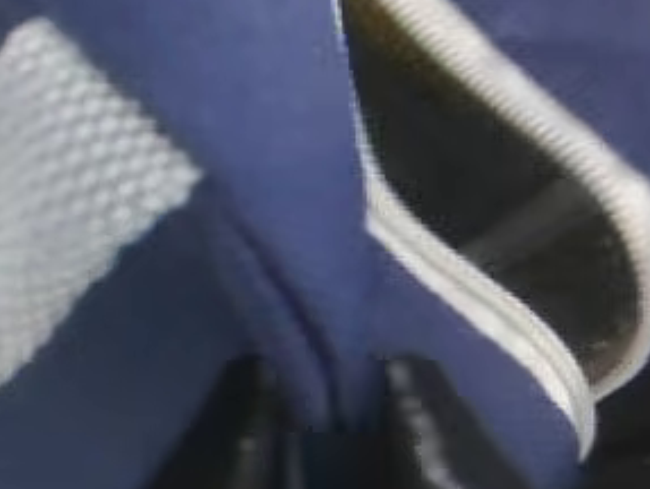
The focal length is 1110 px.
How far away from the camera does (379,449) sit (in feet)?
0.350

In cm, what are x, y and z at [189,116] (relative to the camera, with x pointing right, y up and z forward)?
(-1.2, 1.1, 9.4)

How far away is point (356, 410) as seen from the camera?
106 mm

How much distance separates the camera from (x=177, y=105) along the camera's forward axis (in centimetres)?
9.4

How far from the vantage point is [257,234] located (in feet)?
0.316

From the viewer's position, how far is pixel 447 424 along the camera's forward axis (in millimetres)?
101

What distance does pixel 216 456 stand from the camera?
0.096 meters

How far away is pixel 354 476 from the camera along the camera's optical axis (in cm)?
10.7

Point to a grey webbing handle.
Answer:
(21,213)

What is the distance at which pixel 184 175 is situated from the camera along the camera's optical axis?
94 mm
